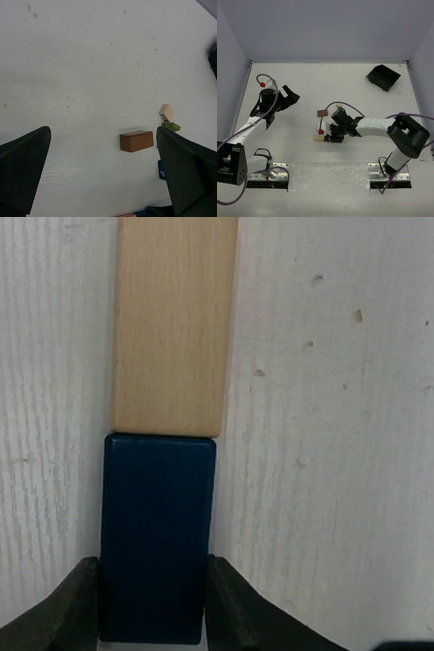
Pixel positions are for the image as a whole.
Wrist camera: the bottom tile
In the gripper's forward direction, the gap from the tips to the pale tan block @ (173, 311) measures 4 centimeters.
